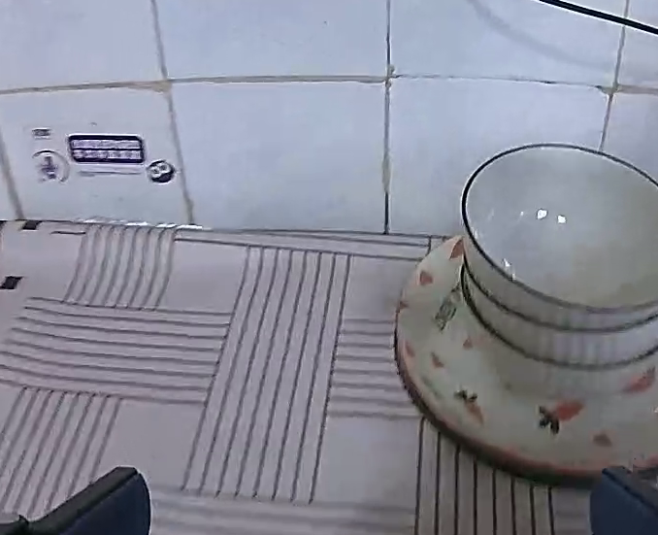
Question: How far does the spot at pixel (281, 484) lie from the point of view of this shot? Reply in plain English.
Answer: Roughly 14.8in from the viewpoint.

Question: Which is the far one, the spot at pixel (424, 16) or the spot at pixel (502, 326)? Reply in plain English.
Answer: The spot at pixel (424, 16), I'd say.

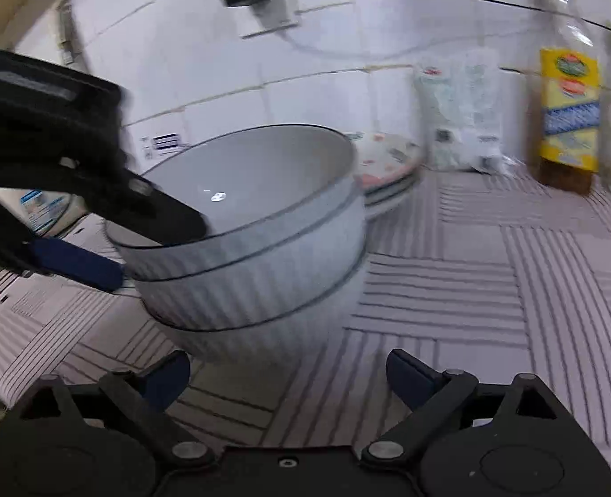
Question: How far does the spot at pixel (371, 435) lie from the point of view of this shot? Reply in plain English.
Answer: Roughly 4.5in from the viewpoint.

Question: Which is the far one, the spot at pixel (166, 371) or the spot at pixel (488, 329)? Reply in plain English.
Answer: The spot at pixel (488, 329), I'd say.

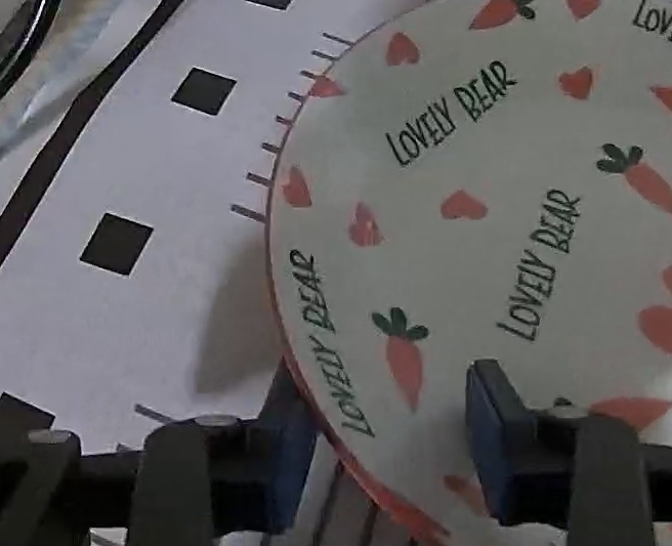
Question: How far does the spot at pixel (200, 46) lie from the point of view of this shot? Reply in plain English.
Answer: Roughly 9.3in from the viewpoint.

